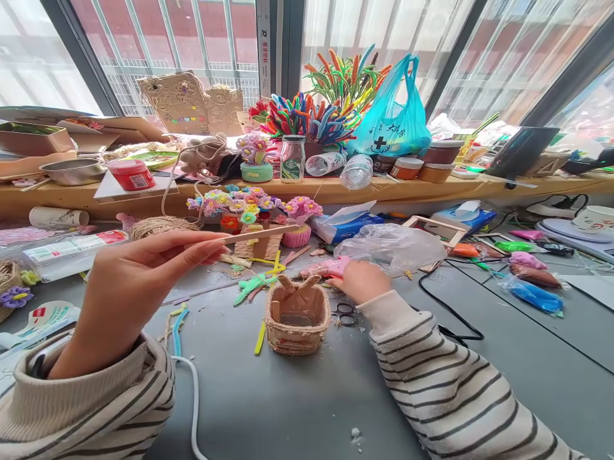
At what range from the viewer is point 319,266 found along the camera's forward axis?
37.7 cm

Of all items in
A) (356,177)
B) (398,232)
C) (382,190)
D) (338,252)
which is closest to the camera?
(398,232)

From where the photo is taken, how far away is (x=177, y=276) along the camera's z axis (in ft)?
0.427

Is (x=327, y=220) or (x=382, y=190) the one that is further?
(x=382, y=190)

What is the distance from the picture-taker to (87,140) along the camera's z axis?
2.288 ft

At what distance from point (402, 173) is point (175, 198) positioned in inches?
21.58

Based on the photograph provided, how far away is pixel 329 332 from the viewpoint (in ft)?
0.972

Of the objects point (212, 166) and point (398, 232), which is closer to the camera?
point (398, 232)

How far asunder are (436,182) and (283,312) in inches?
20.96

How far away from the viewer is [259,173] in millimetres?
422

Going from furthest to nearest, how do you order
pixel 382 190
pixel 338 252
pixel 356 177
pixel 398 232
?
pixel 382 190 → pixel 356 177 → pixel 338 252 → pixel 398 232

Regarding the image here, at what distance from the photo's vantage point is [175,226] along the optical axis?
32.9 centimetres

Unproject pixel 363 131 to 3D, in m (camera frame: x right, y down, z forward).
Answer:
(0.152, -0.359, 0.566)

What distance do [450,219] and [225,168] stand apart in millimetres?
568

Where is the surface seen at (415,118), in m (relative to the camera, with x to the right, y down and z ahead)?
(0.255, -0.353, 0.507)

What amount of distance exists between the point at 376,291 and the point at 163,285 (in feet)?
0.800

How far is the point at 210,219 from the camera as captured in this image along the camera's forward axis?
1.613ft

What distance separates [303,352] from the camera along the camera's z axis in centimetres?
25.4

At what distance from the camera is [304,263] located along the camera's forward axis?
1.390 ft

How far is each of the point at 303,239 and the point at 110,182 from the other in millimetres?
421

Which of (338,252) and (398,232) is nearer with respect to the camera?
(398,232)

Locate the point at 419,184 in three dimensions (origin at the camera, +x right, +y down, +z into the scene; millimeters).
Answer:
(275, -150, 533)

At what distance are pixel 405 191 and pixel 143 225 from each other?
1.879 feet
